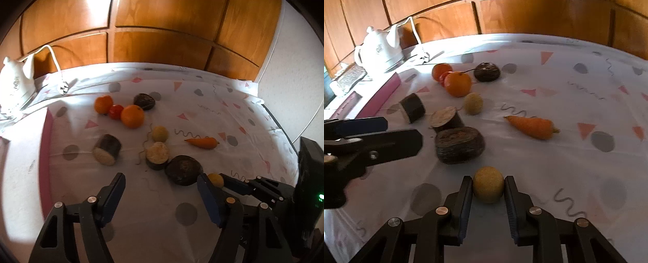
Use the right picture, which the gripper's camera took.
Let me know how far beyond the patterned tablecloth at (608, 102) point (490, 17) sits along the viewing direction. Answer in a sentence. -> Point (490, 17) is 0.195 m farther back.
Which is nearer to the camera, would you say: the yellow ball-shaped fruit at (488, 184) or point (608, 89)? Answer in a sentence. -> The yellow ball-shaped fruit at (488, 184) is closest.
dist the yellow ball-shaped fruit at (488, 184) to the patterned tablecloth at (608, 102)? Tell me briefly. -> Best guess: 0.205 m.
